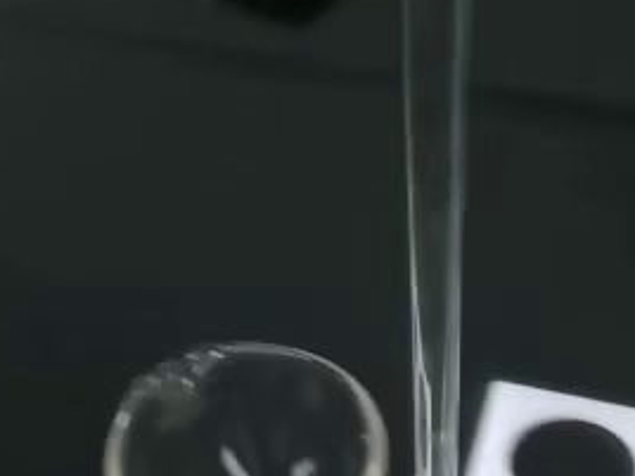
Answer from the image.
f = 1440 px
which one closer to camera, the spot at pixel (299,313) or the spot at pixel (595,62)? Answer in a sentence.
Between the spot at pixel (299,313) and the spot at pixel (595,62), the lens is nearest to the spot at pixel (299,313).
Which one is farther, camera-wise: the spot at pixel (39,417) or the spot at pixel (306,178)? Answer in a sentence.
Checking the spot at pixel (39,417) against the spot at pixel (306,178), the farther from the camera turns out to be the spot at pixel (306,178).
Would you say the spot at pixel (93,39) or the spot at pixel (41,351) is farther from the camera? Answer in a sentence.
Between the spot at pixel (41,351) and the spot at pixel (93,39), the one that lies farther from the camera is the spot at pixel (93,39).
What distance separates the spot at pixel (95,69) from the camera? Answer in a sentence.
The estimated depth of the spot at pixel (95,69) from the camera is 0.630 meters.
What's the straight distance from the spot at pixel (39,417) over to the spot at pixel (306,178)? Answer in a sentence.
A string stretched from the spot at pixel (39,417) to the spot at pixel (306,178) would measure 0.148 meters.
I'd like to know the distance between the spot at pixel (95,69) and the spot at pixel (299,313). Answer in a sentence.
The distance separating the spot at pixel (95,69) and the spot at pixel (299,313) is roughly 0.178 meters.
